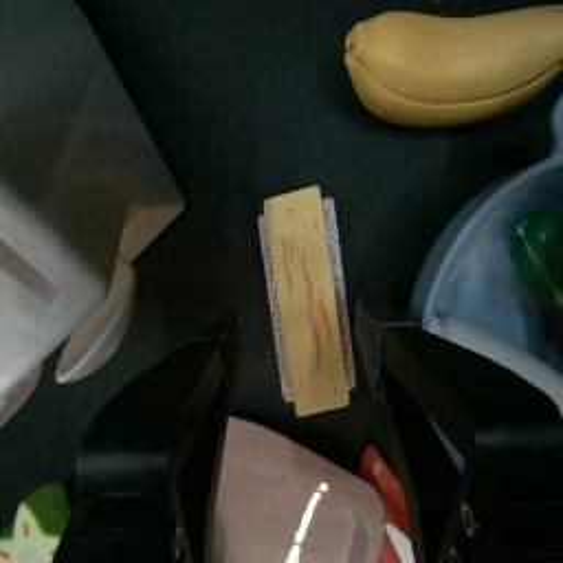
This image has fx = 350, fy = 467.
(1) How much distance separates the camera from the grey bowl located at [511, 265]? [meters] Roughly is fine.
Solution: 0.17 meters.
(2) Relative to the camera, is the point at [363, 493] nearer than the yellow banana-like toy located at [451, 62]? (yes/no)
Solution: No.
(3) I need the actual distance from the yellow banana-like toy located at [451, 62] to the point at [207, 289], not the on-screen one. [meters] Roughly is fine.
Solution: 0.14 meters.
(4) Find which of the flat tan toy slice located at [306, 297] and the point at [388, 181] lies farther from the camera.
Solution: The point at [388, 181].
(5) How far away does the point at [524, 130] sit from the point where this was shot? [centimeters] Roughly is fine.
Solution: 17 centimeters.
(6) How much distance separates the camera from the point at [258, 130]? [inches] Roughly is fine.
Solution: 7 inches.
